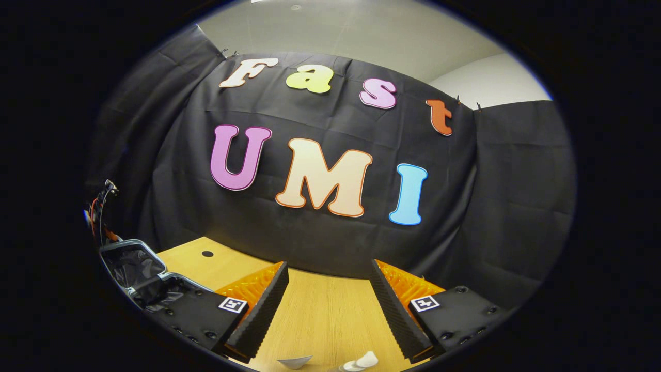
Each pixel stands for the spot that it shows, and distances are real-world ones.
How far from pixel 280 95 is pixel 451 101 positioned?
1.075 metres

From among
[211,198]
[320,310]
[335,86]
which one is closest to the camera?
[320,310]

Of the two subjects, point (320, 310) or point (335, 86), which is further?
point (335, 86)

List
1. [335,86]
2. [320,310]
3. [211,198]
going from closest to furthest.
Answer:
[320,310] → [211,198] → [335,86]

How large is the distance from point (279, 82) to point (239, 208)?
2.294 ft

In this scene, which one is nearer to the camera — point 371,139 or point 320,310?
point 320,310

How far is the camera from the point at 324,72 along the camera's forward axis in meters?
0.658

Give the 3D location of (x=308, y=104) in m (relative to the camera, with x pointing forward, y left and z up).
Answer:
(0.639, 0.103, 0.436)

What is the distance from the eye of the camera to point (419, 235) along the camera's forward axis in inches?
26.62

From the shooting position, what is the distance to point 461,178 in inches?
28.00

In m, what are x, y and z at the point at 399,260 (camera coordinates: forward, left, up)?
(0.674, -0.325, -0.376)

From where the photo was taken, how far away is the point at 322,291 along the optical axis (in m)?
0.527

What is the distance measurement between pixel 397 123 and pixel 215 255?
106.9cm

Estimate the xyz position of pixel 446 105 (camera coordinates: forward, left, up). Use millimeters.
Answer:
(725, -732, 617)

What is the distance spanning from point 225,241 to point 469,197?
1.315m

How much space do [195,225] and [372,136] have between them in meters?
0.962

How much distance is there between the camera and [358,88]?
0.676 metres

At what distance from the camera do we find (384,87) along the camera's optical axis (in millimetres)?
693

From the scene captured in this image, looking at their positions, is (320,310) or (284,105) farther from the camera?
(284,105)

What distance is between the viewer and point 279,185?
23.83 inches

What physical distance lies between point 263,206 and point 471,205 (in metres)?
1.081

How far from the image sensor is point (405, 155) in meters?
0.683

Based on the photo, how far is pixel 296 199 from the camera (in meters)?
0.610
